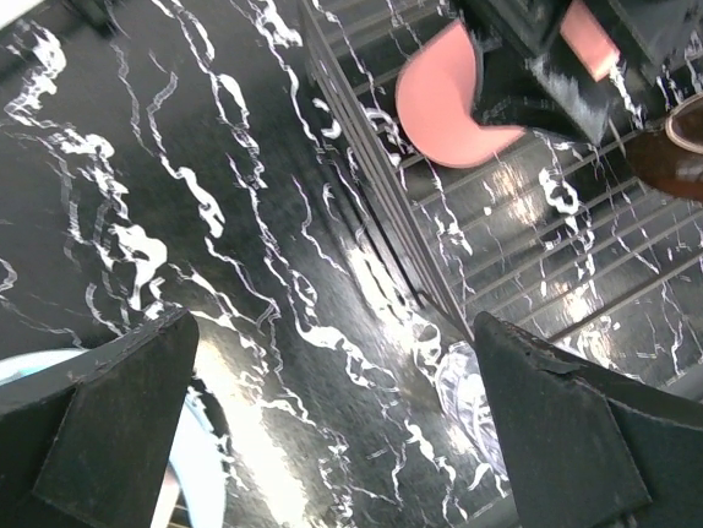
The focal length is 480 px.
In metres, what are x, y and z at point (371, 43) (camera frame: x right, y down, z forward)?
(0.015, -0.167, 0.359)

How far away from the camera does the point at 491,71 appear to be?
22.0 cm

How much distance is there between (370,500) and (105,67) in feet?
1.184

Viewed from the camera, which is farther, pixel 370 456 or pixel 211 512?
pixel 370 456

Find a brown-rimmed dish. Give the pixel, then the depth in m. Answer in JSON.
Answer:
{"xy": [699, 145], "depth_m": 0.308}

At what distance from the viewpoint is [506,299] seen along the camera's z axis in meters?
0.370

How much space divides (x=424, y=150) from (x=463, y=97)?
2.65 inches

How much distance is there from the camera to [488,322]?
14.3 cm

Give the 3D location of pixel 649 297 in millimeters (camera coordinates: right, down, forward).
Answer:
(244, 27, 392)

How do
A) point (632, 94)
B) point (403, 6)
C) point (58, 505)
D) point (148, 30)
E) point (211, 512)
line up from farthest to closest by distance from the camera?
point (632, 94) → point (403, 6) → point (148, 30) → point (211, 512) → point (58, 505)

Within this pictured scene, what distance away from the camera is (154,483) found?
116mm

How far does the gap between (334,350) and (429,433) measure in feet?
0.309

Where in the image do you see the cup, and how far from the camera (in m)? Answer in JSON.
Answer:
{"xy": [452, 96], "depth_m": 0.280}

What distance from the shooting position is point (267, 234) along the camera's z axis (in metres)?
0.341

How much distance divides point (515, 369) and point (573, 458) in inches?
1.20

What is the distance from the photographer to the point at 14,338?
0.310 meters

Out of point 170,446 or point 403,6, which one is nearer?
point 170,446

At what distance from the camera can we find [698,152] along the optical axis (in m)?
0.305

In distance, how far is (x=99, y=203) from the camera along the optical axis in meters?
0.323
